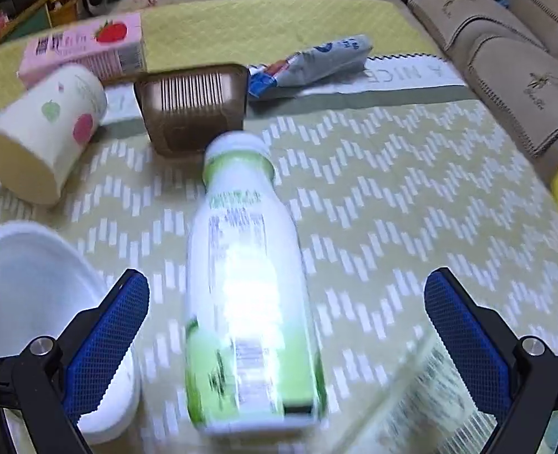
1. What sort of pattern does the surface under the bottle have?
Rows of small pale marks
2. Which of the two, the pink carton at 86,49 or the spot at 192,110, is further from the camera? Reply in plain English.
Comparing the spot at 192,110 and the pink carton at 86,49, the more distant object is the pink carton.
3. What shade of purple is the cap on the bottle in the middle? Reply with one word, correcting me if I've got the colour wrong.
Green
4. Is the paper cup at 42,137 out past 26 cm from the camera? Yes or no?
No.
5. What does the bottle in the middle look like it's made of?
It looks like it's made of plastic.
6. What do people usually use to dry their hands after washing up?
A towel
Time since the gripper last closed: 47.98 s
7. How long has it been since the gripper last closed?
It has been 47.98 s since the gripper last closed.
